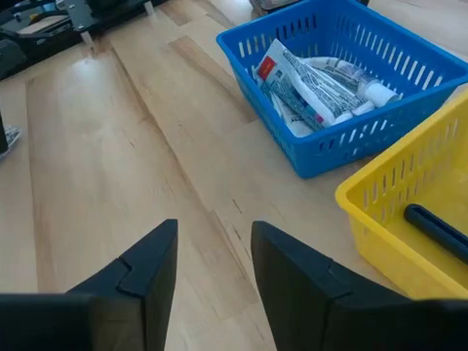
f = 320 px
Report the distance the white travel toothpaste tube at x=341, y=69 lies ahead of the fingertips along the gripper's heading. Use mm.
172 mm

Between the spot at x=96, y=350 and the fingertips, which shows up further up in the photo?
the fingertips

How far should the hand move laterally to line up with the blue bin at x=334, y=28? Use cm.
11.2 cm to the right

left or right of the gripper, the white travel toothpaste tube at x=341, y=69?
right

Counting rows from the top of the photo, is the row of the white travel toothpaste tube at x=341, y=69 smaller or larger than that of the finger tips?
smaller

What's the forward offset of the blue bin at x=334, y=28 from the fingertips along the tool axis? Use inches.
7.9 in

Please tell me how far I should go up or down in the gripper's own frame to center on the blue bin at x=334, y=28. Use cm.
8.0 cm up

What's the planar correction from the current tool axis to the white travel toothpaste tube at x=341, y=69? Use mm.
110 mm to the right, 48 mm up

